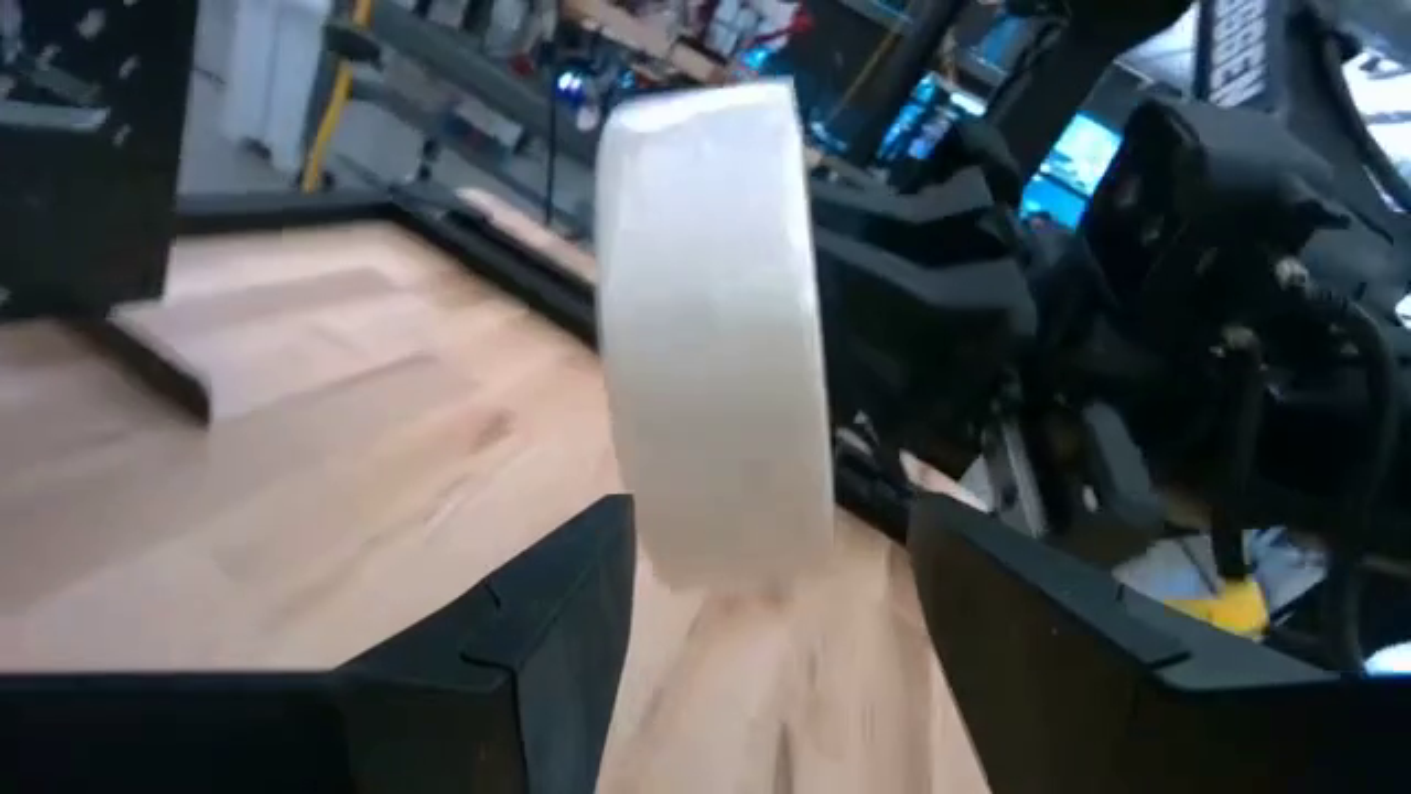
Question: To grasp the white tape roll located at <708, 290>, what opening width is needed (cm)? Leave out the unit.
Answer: 3.6

